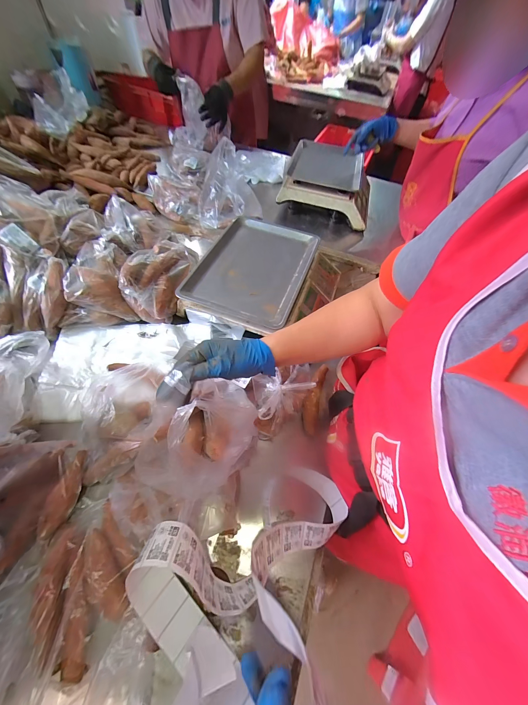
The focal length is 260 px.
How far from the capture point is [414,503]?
0.190 meters

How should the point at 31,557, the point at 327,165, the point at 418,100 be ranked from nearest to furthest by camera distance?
the point at 31,557, the point at 327,165, the point at 418,100

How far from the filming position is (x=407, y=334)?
245mm

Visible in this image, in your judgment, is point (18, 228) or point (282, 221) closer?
point (18, 228)

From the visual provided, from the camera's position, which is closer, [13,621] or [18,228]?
[13,621]

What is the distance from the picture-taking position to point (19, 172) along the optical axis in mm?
688

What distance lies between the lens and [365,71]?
1949 millimetres

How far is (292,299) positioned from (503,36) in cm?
73.9

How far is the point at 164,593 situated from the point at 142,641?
44 millimetres

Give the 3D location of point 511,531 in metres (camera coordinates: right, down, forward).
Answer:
(0.139, 0.100, 0.144)

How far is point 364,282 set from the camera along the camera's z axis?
0.762 metres

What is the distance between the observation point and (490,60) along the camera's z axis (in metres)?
0.604

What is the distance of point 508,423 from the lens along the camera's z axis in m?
0.153

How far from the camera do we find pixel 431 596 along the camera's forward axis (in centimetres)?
16.4

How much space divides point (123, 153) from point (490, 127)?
1172 mm

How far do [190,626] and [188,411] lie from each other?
28.8cm

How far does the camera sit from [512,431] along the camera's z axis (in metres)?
0.151

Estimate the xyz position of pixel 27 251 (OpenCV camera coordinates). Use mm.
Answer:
(-512, -217, 553)

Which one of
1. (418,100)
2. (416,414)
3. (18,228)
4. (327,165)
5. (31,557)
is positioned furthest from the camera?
(418,100)

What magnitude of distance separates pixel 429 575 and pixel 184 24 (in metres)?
1.764

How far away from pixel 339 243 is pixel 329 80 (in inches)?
84.14

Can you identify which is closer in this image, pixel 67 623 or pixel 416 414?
pixel 416 414

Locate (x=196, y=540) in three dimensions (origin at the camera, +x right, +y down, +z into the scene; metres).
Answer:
(-0.087, 0.242, 0.330)
